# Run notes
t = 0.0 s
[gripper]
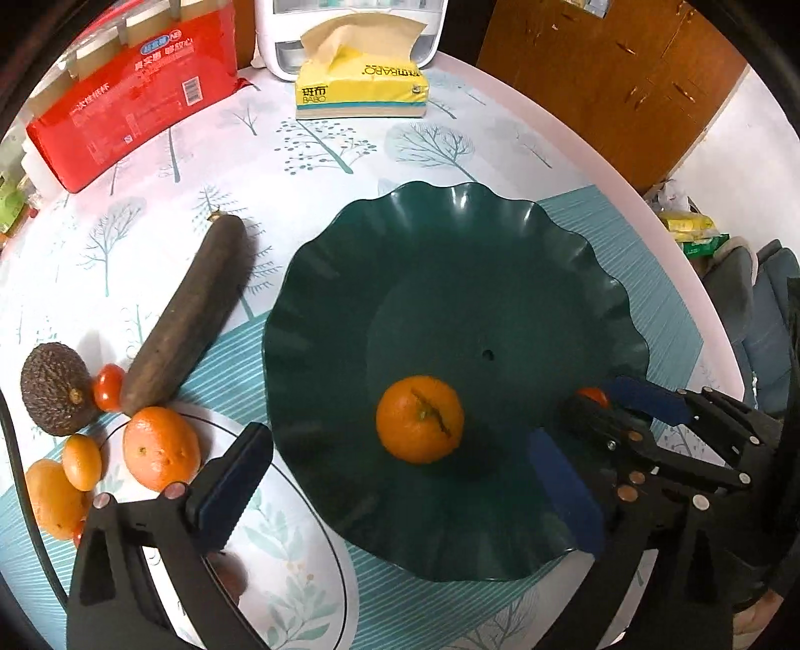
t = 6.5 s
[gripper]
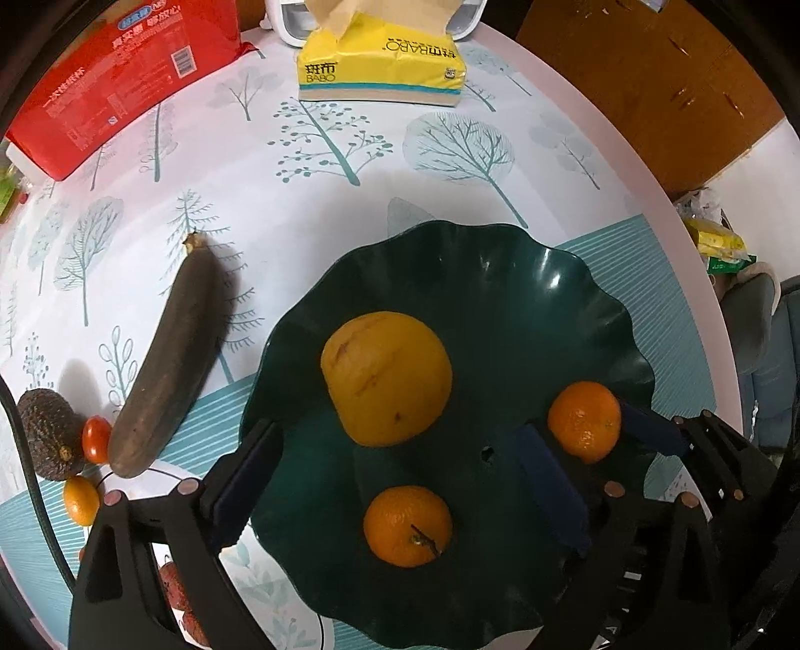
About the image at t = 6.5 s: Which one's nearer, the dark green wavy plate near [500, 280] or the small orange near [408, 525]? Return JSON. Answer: {"result": "small orange"}
